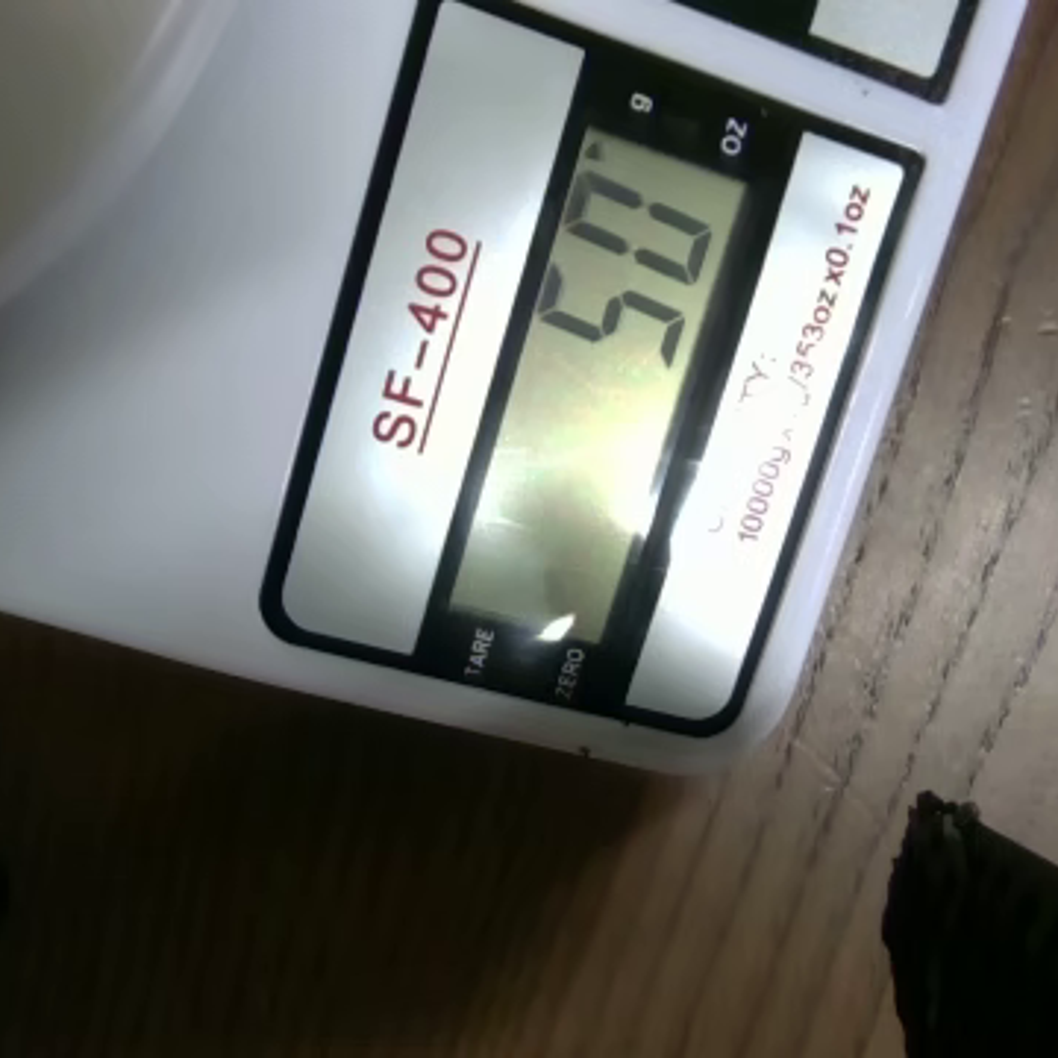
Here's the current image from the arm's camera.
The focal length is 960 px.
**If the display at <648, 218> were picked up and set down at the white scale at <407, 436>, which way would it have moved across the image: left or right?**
Left.

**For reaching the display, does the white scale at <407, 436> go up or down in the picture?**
Up.

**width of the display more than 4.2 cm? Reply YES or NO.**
NO.

